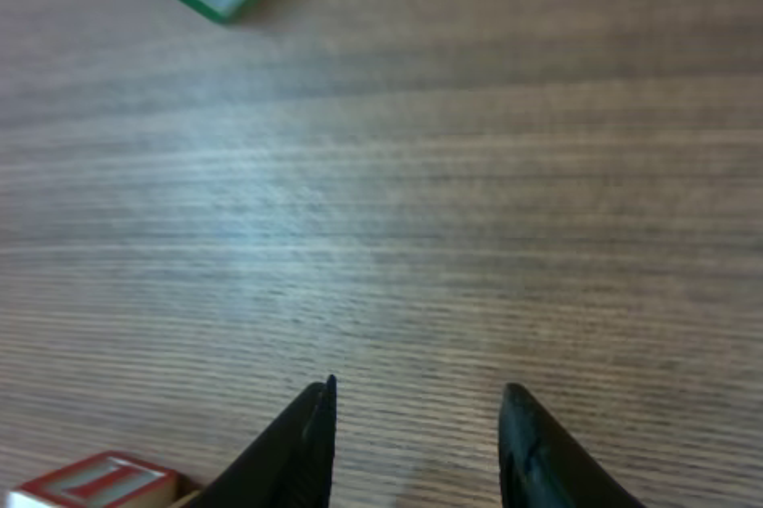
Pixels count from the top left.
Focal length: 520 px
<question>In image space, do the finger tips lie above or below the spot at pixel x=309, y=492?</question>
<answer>Above.</answer>
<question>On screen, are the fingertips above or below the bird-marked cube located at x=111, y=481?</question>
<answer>Above.</answer>
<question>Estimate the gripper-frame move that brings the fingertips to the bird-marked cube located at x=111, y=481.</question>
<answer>Left by 0.086 meters, down by 0.057 meters and forward by 0.029 meters.</answer>
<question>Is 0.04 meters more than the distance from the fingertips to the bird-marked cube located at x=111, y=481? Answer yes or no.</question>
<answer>No.</answer>
